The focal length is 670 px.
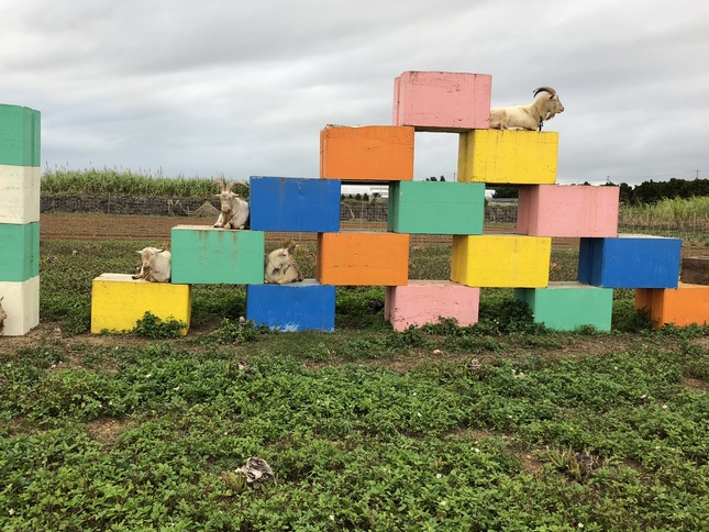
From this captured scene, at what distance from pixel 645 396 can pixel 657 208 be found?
3421cm

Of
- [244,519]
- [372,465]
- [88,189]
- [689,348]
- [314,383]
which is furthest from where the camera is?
[88,189]

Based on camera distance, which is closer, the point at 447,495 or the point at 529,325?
the point at 447,495

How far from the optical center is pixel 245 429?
17.9 feet

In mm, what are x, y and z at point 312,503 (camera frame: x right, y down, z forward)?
(-267, 1522, 4265)

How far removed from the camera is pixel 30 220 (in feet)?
29.5

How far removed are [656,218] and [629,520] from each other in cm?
3551

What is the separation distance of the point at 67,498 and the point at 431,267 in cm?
1252

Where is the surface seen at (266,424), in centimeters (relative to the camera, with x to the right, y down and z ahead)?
(-72, 131, 550)

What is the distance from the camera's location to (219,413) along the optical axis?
19.1 feet

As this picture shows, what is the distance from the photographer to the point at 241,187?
1172 cm

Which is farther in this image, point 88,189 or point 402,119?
point 88,189

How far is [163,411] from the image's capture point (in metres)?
5.94

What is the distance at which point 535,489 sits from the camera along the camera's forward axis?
4533 millimetres

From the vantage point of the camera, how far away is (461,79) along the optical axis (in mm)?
9640

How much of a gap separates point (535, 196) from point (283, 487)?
692 centimetres

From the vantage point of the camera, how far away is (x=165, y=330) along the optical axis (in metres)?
8.95

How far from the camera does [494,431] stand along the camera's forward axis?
581cm

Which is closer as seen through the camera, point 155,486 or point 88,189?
point 155,486

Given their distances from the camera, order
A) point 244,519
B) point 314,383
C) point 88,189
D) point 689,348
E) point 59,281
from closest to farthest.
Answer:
point 244,519, point 314,383, point 689,348, point 59,281, point 88,189

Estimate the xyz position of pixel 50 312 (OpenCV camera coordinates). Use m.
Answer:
(-4.52, 0.69, 9.91)

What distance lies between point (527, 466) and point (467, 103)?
6.02 meters

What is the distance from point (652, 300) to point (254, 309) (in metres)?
6.23
